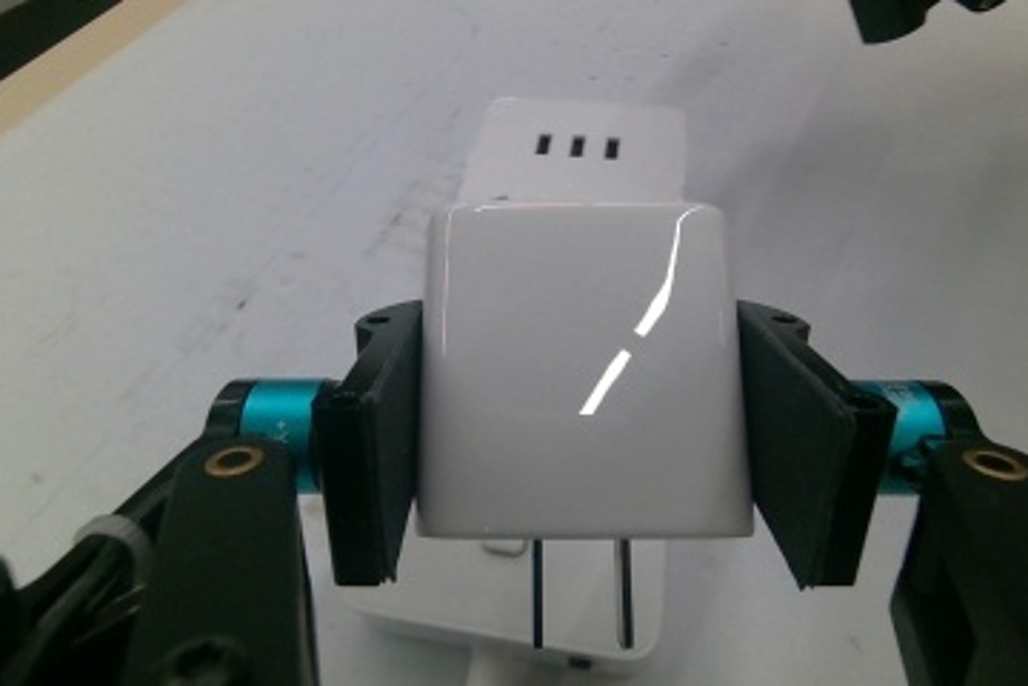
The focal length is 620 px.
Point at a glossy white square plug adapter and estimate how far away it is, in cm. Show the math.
Position in the image: (583, 447)
Edges: (581, 203), (585, 534)
Span in the image = √((585 - 581)² + (534 - 203)²) = 331 px
Physical span ≈ 4.5 cm
Depth = focal length × physical span / span in the image = 620 × 4.5 / 331 = 8.4 cm
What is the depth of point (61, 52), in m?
0.389
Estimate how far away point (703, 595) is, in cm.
18.6
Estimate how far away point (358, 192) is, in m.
0.292
